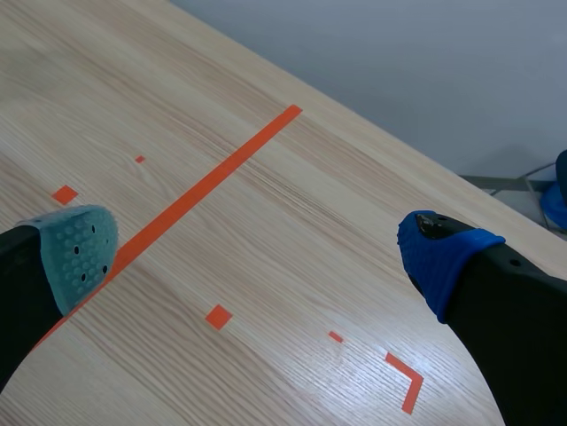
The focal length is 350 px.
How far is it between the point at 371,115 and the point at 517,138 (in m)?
0.620

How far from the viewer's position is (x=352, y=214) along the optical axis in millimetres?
448

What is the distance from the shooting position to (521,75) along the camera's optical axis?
1087mm

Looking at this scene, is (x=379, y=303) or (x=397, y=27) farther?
(x=397, y=27)

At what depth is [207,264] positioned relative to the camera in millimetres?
366

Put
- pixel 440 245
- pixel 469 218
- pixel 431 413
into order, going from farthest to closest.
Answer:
pixel 469 218 → pixel 431 413 → pixel 440 245

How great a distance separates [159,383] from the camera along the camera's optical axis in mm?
296

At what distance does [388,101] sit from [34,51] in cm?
97.4

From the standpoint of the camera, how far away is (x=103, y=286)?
328 mm

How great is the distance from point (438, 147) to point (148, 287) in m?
1.307

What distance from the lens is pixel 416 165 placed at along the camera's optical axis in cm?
52.7

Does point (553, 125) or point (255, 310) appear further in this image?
point (553, 125)

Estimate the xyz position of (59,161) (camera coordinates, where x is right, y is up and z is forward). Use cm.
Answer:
(-26.3, 5.7, 39.3)

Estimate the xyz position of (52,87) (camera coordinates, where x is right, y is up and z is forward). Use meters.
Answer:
(-0.313, 0.164, 0.453)

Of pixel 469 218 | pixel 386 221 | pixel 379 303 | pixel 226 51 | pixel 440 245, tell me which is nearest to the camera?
pixel 440 245

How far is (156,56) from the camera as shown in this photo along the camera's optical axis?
20.95 inches

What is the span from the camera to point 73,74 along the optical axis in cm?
47.3

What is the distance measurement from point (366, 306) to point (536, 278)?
12.90 inches

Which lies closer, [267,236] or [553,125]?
[267,236]

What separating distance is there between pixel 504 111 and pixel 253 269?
48.67 inches

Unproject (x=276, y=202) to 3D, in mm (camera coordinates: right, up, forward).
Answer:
(-15, 11, 431)

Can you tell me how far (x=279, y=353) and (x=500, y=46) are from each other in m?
1.105

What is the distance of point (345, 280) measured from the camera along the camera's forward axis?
393 mm
